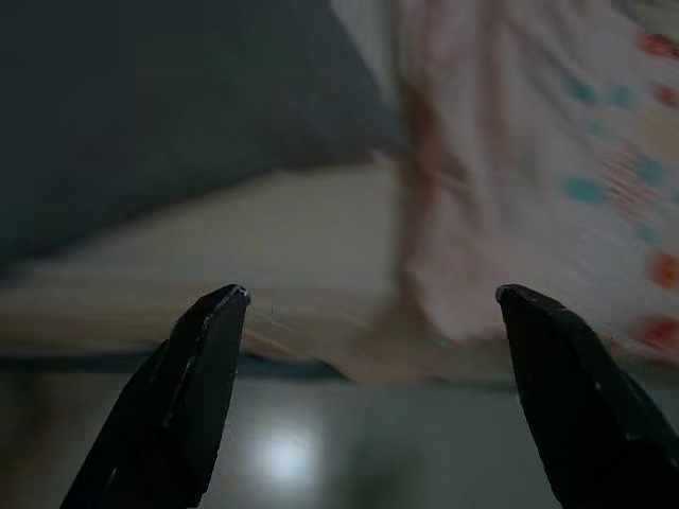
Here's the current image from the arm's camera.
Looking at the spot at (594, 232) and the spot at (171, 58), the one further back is the spot at (594, 232).
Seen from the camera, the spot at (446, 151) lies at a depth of 37.8 cm.
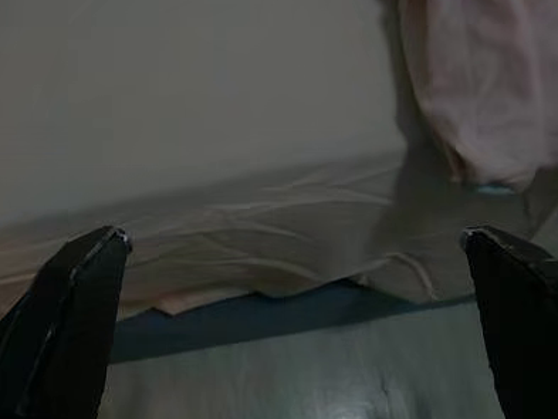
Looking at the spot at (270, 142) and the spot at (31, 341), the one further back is the spot at (270, 142).
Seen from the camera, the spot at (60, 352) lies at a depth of 7.4 cm.
